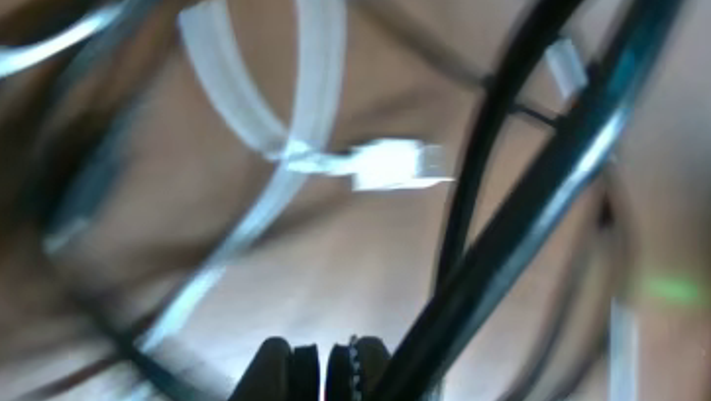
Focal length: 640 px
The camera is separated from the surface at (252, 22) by 7 inches.
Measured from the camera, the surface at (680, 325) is 11 inches away.
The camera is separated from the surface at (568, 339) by 9 inches.
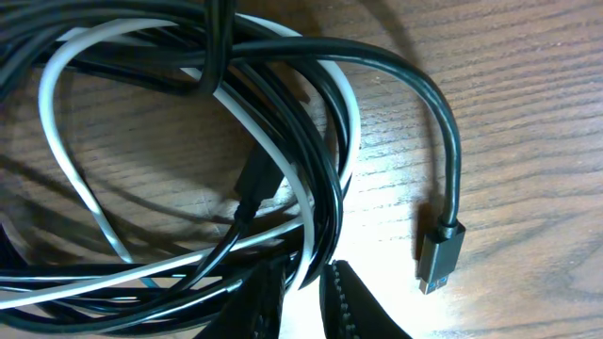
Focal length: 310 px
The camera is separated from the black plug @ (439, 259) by 5 inches.
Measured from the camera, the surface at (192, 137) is 4 inches away.
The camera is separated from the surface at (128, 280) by 4 inches.
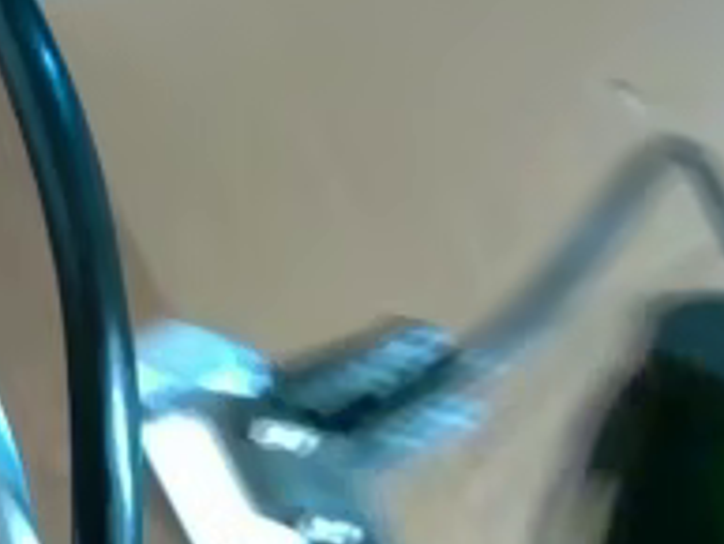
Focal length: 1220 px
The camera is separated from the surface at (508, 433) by 36 inches.
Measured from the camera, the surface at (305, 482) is 9 inches away.
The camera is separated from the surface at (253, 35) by 37 inches.
